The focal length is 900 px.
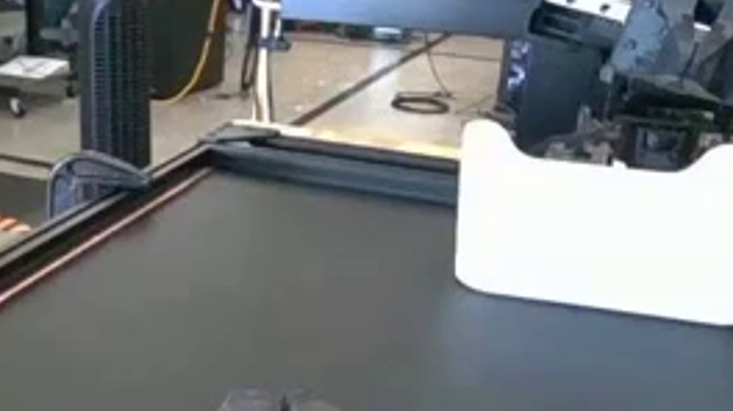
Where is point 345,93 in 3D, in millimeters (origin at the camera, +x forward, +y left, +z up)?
(4351, 117, 527)

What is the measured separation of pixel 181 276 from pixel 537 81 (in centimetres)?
58.4

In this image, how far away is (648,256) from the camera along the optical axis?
0.58 metres

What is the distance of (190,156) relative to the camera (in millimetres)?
772

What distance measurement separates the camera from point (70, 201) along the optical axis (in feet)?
2.23

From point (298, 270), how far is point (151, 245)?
0.11 m

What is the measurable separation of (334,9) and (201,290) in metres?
0.64

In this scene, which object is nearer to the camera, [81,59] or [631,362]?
[631,362]

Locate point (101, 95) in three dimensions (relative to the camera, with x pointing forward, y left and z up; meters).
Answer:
(1.616, 0.488, 0.204)

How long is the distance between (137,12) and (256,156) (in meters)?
0.91

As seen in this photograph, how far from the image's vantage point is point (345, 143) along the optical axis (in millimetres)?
841

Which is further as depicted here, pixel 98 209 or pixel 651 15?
pixel 98 209

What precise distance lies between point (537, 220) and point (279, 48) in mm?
750

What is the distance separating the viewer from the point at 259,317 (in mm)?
534

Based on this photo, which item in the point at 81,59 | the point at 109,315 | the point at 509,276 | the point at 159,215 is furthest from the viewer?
the point at 81,59

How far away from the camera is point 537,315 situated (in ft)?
1.89

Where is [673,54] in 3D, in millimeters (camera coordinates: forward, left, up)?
(511, -155, 77)

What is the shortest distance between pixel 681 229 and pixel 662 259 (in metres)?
0.02

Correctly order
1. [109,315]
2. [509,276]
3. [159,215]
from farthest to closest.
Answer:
[159,215], [509,276], [109,315]

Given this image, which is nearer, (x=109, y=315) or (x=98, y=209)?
(x=109, y=315)

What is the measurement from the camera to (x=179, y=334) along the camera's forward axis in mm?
504

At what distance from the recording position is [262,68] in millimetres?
1236

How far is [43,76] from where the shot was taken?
157.17 inches
